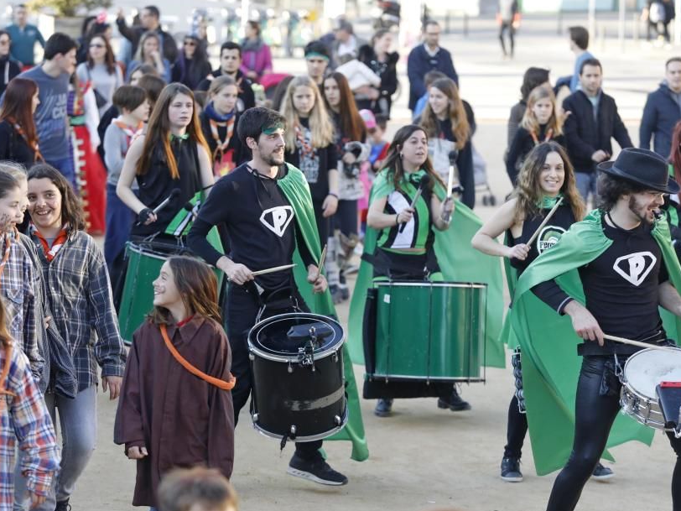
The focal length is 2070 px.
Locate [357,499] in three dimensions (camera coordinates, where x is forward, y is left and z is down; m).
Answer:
(10.02, -0.08, 1.18)

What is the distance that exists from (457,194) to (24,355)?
26.2 feet

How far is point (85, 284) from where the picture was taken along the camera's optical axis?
8589mm

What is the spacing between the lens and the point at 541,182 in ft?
33.8

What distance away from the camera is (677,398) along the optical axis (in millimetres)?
7766

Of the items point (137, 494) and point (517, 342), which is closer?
point (137, 494)

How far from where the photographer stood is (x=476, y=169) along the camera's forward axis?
20878 mm

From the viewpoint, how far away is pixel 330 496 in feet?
33.2

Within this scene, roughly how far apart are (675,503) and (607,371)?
0.66 meters

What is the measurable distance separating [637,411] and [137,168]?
17.0 feet

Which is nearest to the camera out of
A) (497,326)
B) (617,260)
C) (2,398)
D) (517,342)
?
(2,398)

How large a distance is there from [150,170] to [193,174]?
258 mm

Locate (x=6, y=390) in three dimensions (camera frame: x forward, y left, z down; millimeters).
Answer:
(7123, 1152, 466)

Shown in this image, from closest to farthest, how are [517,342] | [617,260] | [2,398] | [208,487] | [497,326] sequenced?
[208,487] → [2,398] → [617,260] → [517,342] → [497,326]

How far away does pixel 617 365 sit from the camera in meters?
8.27

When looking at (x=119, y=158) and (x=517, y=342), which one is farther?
(x=119, y=158)

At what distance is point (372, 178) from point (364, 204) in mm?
1597

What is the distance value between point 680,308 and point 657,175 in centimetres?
67

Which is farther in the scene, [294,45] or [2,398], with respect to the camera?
[294,45]

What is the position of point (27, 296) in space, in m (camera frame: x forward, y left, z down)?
(7.95, 1.21, 0.16)

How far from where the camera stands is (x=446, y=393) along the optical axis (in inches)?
476

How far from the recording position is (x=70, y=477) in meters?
8.57

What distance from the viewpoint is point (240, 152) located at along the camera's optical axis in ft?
49.4
